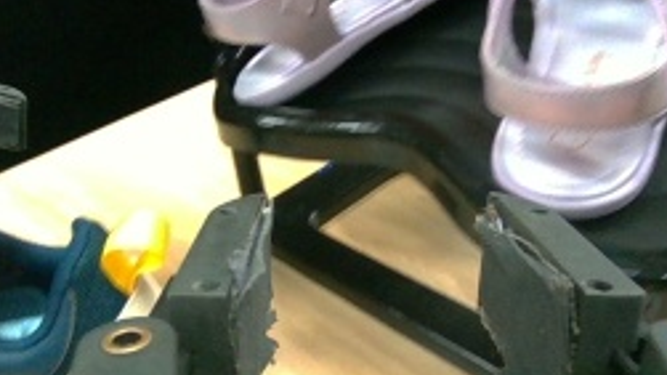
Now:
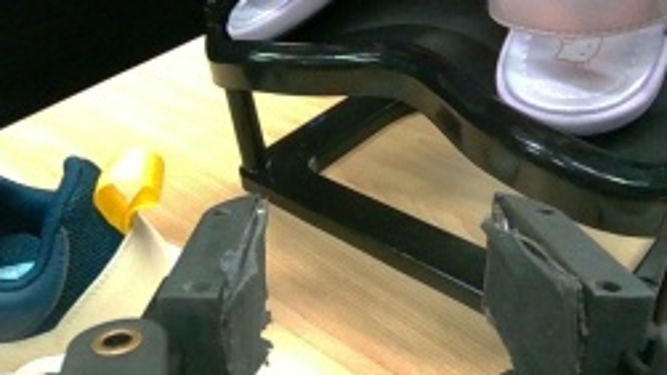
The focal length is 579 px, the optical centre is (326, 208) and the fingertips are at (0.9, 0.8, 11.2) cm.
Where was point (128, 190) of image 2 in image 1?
[134, 253]
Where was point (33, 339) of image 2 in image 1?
out of view
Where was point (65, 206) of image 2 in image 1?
[72, 268]
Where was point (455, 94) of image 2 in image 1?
[452, 168]
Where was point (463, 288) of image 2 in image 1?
[458, 354]
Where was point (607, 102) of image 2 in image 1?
[598, 189]
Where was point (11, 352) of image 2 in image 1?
out of view
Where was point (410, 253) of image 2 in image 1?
[408, 314]
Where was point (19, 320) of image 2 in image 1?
out of view
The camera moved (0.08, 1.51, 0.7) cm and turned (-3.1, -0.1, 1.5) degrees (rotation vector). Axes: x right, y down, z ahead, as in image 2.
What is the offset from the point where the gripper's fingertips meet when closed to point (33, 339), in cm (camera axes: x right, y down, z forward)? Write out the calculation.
Same point in image 1: out of view, so can't triangulate
Depth ≈ 22.7 cm
Right of the camera = (x − centre x) × depth ÷ focal length = (33 − 326) × 22.7 ÷ 579 = -11.5 cm
Down from the camera = (y − centre y) × depth ÷ focal length = (339 − 208) × 22.7 ÷ 579 = 5.1 cm
Offset = (right, down, depth) − fingertips = (-11.5, 5.1, 22.7) − (0.9, 0.8, 11.2) = (-12.4, 4.3, 11.5) cm
Between the fingers? no
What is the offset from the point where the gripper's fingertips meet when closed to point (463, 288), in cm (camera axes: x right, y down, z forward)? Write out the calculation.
Same point in image 1: (458, 354)
Lens distortion: small
Without the rotation = (458, 354) rotated by (3.1, 0.1, -1.5) degrees = (461, 318)
Shift in y = 318 − 288 = 30 px
Pixels from centre = 318 − 208 = 110 px
Depth = (focal length × move down − pixels from centre × move ahead) ÷ shift = (579 × 1.51 − 110 × 0.7) ÷ 30 = (874.29 − 77) ÷ 30 = 797.29 ÷ 30 = 26.6 cm
Right of the camera = (x − centre x) × depth ÷ focal length = (463 − 326) × 26.6 ÷ 579 = 6.3 cm
Down from the camera = (y − centre y) × depth ÷ focal length = (288 − 208) × 26.6 ÷ 579 = 3.7 cm
Offset = (right, down, depth) − fingertips = (6.3, 3.7, 26.6) − (0.9, 0.8, 11.2) = (5.4, 2.9, 15.4) cm
Between the fingers? no
